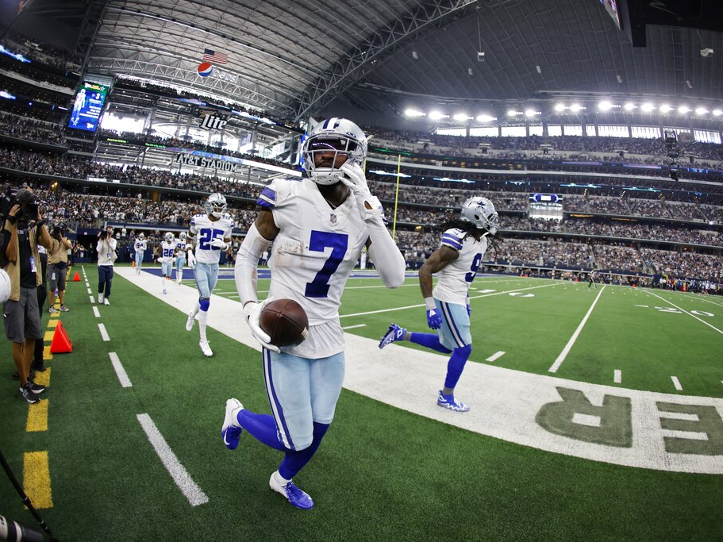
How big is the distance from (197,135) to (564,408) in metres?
57.6

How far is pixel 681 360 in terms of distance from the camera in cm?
792

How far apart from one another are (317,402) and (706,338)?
13.5m

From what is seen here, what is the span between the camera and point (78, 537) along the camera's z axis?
7.42 feet

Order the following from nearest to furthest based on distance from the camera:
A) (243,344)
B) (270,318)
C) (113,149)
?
(270,318), (243,344), (113,149)

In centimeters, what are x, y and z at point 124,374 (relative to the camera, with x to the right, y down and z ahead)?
(-315, 139, 510)

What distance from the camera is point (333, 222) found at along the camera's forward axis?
253 centimetres

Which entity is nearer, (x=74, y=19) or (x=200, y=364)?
(x=200, y=364)

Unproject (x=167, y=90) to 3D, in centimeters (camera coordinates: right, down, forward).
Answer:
(-2080, -1946, 4098)

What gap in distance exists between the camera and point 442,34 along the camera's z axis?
37639 millimetres

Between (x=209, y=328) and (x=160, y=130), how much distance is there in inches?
2123

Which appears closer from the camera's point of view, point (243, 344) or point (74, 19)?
point (243, 344)

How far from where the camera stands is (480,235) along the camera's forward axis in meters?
5.12

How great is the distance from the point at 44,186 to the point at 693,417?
5044cm

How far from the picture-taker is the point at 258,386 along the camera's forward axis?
495 centimetres

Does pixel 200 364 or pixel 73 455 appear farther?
pixel 200 364

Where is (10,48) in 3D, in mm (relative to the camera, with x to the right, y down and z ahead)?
(-29476, -18686, 32348)

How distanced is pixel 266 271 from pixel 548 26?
36132 mm

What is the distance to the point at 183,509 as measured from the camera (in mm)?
2543

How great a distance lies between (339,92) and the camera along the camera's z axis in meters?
41.5

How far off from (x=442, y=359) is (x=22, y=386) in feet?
19.1

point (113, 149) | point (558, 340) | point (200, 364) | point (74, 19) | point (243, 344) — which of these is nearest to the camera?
point (200, 364)

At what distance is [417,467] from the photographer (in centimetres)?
319
